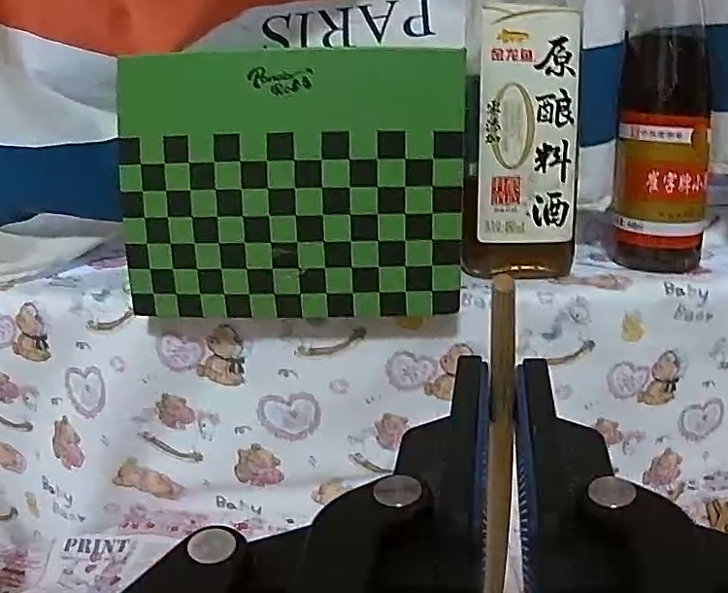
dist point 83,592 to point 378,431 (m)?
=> Around 0.211m.
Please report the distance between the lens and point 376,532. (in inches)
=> Around 2.8in.
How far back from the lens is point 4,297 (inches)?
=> Around 13.0in.
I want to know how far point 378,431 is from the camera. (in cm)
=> Around 34.5cm.
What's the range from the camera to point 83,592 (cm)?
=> Around 29.7cm.
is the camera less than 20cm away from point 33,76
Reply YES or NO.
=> NO.
